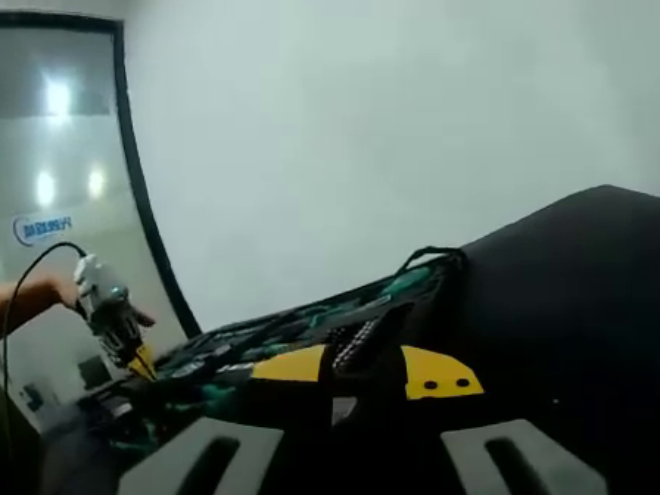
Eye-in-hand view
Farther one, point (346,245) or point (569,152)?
Point (346,245)
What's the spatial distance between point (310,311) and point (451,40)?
51.8 cm
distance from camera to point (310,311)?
45.1 cm
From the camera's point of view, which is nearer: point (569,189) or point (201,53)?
Point (569,189)
